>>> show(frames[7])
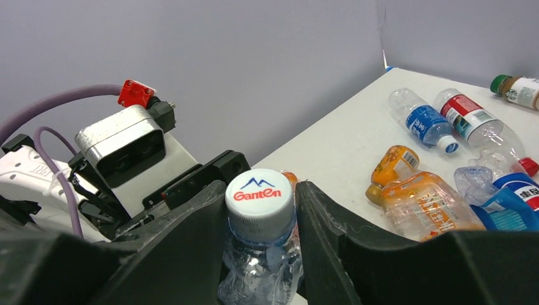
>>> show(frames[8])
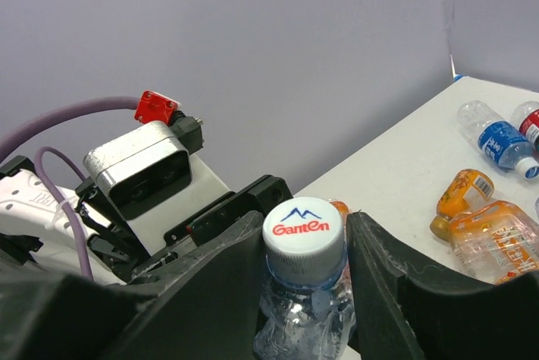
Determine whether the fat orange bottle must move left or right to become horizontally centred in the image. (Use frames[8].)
Left
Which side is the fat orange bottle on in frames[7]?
Right
